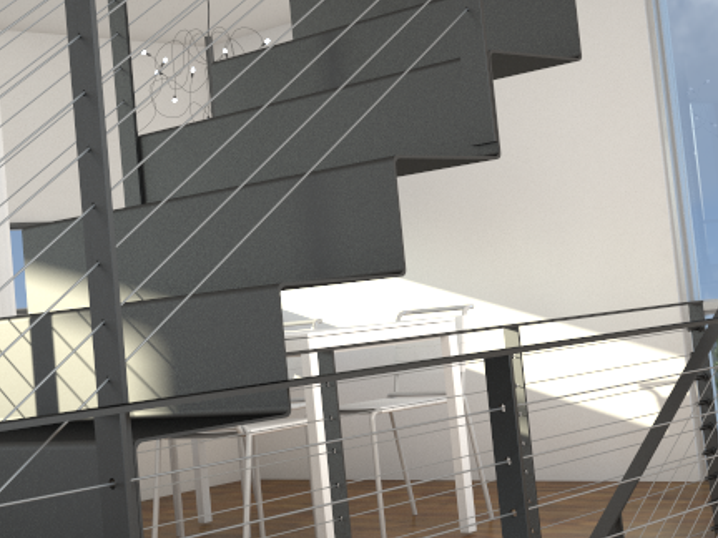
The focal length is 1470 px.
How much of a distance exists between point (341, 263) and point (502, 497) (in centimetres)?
41

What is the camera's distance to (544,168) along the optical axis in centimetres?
611

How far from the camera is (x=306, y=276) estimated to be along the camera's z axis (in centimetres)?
219

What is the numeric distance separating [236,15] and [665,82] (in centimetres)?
212

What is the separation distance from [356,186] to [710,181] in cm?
379

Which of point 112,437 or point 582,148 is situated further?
point 582,148

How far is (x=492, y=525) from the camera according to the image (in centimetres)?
514

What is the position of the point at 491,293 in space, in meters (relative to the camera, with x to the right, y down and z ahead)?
(0.57, 0.10, 6.33)

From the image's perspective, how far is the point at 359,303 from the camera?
22.5ft

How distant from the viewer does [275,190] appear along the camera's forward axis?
7.33 ft

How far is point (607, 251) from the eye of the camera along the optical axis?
19.4 ft

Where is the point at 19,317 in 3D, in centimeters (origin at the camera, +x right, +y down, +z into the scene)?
(-52, 7, 229)

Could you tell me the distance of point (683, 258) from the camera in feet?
18.7

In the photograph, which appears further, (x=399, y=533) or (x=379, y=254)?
(x=399, y=533)

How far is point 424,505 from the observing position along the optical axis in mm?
5817

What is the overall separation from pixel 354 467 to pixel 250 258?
4760 millimetres

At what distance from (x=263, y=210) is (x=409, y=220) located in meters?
4.40

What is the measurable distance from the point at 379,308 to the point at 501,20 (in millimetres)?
4298

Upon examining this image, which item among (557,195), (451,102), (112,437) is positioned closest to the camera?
(112,437)

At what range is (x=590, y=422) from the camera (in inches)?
237

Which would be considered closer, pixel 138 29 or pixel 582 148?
pixel 582 148

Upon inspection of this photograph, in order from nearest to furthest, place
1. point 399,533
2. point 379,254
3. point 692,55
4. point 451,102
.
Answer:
1. point 379,254
2. point 451,102
3. point 399,533
4. point 692,55

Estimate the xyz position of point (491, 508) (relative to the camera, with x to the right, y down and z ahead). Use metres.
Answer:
(0.47, 0.85, 5.27)
